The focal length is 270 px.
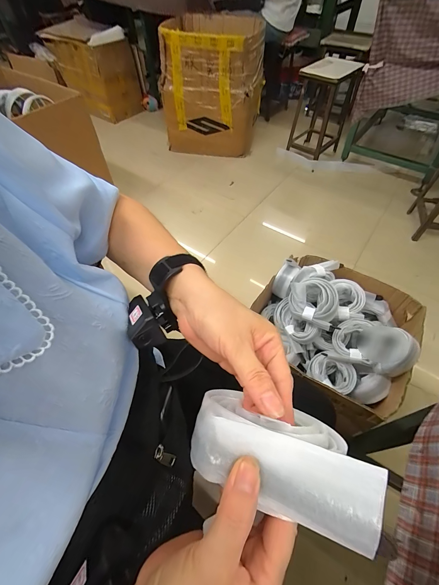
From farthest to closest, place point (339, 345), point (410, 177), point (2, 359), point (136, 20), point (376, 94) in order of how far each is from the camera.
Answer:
point (136, 20), point (410, 177), point (376, 94), point (339, 345), point (2, 359)

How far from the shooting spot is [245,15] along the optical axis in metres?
1.318

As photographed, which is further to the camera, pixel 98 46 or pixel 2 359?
pixel 98 46

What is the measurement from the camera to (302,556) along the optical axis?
70.5 centimetres

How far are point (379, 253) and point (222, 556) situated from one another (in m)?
1.499

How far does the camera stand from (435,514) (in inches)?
9.05

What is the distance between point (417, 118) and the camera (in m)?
2.052

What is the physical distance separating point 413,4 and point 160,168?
1382 millimetres

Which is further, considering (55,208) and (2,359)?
(55,208)

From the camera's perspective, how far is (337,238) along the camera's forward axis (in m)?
1.463

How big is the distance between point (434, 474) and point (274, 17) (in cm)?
197.4

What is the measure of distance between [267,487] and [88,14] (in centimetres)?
267.2

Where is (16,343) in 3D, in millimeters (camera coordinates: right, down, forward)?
(-131, 33, 173)

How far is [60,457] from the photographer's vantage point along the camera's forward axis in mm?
195

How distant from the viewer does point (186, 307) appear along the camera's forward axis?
0.793ft

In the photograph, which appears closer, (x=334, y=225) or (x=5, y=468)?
(x=5, y=468)

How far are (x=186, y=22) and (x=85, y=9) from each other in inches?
36.16

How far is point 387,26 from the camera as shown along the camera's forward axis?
3.902ft

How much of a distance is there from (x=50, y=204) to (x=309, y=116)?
2.365m

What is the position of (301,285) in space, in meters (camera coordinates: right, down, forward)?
(0.214, -0.018, 0.705)

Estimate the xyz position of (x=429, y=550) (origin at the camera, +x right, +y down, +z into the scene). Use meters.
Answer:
(0.171, 0.210, 0.219)

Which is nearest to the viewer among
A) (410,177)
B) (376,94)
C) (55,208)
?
(55,208)

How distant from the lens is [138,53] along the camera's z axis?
177.8 cm
